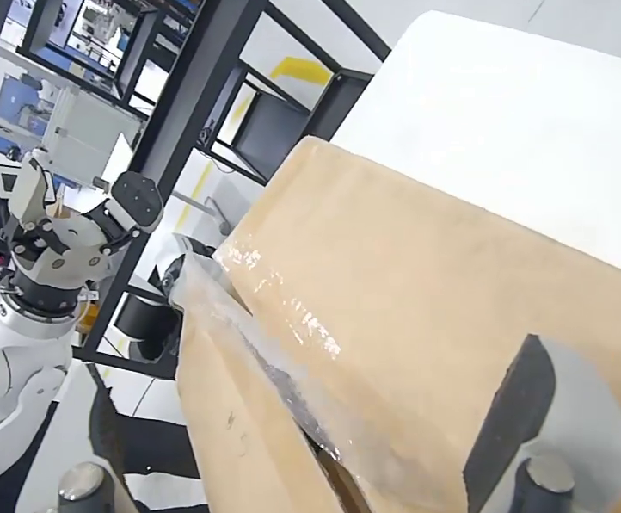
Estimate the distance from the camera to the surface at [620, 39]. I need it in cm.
104.6
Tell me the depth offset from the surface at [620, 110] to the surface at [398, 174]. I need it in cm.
-9.8
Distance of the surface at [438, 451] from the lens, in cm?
13.6
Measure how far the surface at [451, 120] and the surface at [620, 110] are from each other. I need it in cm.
16.4
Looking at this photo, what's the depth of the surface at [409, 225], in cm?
18.9
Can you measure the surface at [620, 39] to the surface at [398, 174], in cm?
119.6
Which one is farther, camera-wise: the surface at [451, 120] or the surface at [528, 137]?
surface at [451, 120]
